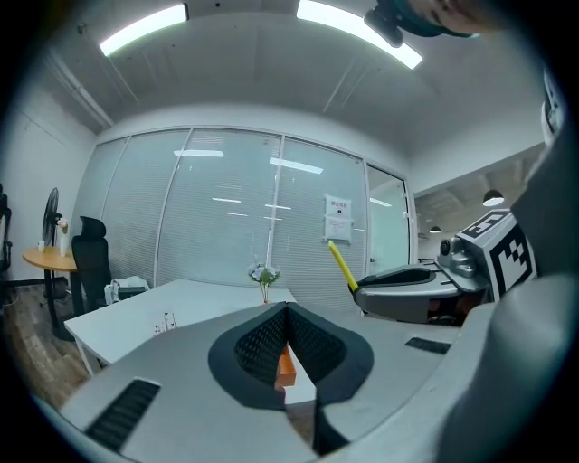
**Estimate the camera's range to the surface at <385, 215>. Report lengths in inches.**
approx. 64.8 inches

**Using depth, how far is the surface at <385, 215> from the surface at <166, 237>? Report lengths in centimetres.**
approx. 257.8 centimetres

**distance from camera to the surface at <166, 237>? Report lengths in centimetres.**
approx. 104.8 centimetres

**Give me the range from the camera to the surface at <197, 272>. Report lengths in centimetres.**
approx. 107.9 centimetres

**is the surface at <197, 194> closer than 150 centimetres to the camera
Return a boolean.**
true

